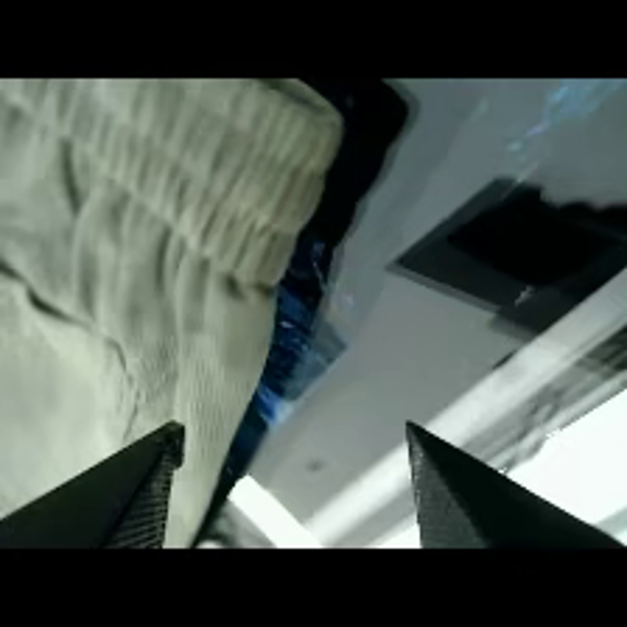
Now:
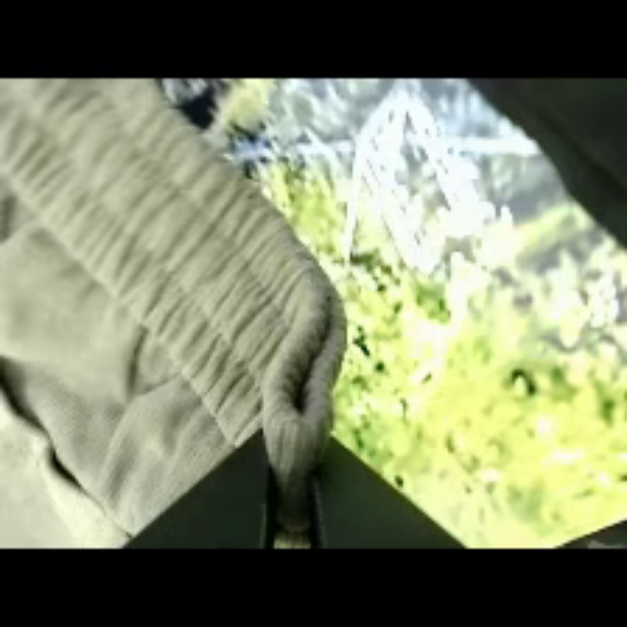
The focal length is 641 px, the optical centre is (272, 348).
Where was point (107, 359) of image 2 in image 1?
[44, 189]
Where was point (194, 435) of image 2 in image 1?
[134, 227]
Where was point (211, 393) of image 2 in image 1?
[129, 175]
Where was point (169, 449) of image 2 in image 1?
[118, 247]
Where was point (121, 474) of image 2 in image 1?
[89, 287]
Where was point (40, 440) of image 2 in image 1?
[18, 287]
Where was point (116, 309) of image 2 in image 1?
[32, 136]
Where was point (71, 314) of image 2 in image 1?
out of view
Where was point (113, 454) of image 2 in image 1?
[79, 275]
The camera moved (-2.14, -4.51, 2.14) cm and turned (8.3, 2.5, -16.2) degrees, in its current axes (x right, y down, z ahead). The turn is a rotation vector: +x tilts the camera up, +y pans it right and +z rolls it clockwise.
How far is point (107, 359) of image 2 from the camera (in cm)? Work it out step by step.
Same point in image 1: (44, 189)
Lens distortion: small
With the camera's turn undone = (44, 189) rotated by (-8.3, -2.5, 16.2) degrees = (60, 222)
Disparity in y = 222 − 359 = -137 px
Pixels from centre = 222 − 348 = -126 px
Depth = (focal length × move down − pixels from centre × move ahead) / disparity = (641 × (-4.51) − (-126) × 2.14) / (-137) = (-2890.91 − (-269.64)) / (-137) = -2621.27 / (-137) = 19.1 cm
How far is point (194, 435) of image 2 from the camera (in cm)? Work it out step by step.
Same point in image 1: (134, 227)
Lens distortion: small
With the camera's turn undone = (134, 227) rotated by (-8.3, -2.5, 16.2) degrees = (134, 282)
Disparity in y = 282 − 435 = -153 px
Pixels from centre = 282 − 348 = -66 px
Depth = (focal length × move down − pixels from centre × move ahead) / disparity = (641 × (-4.51) − (-66) × 2.14) / (-153) = (-2890.91 − (-141.24)) / (-153) = -2749.67 / (-153) = 18.0 cm
